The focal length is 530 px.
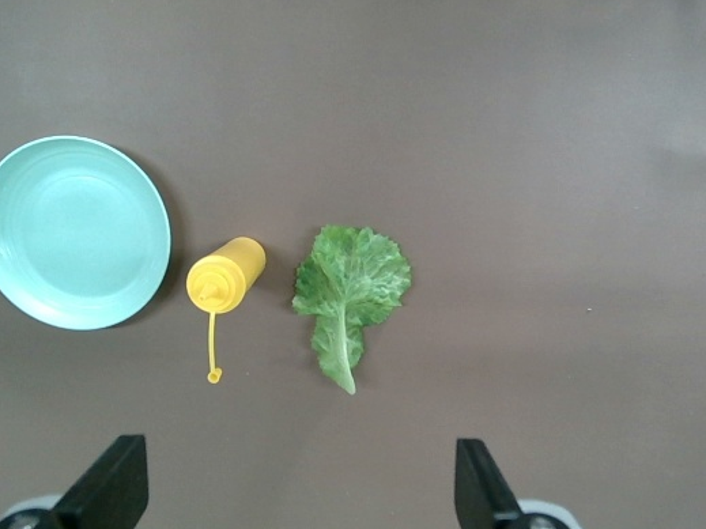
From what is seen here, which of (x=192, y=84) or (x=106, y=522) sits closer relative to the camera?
(x=106, y=522)

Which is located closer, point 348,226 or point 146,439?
point 348,226

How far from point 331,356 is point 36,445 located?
36.3 centimetres

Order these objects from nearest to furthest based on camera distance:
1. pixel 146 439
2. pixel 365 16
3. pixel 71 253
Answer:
pixel 365 16
pixel 71 253
pixel 146 439

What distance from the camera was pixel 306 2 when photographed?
512 mm

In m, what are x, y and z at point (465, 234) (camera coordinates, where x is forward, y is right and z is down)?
(0.558, 0.119, -0.032)

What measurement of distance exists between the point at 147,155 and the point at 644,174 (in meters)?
0.515

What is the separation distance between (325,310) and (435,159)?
19.3 centimetres

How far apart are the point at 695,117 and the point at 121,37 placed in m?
0.587

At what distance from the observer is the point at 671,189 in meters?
0.553

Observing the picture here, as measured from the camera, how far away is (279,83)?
52.6 cm

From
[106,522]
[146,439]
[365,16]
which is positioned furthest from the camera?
[146,439]

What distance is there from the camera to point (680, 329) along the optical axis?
1.910 feet

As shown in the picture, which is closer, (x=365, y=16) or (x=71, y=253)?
(x=365, y=16)

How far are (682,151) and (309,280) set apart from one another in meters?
0.409

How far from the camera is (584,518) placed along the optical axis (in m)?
0.624

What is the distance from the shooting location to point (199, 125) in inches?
20.95

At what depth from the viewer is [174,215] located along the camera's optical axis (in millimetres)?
549

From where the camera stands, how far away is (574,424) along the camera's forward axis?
1.972ft

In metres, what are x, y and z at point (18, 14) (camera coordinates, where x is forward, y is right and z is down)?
(0.509, -0.333, -0.249)

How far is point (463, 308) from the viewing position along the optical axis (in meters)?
0.573

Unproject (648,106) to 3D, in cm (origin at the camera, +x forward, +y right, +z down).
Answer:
(53.6, 30.0, -16.1)

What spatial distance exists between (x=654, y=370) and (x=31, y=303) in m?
0.681
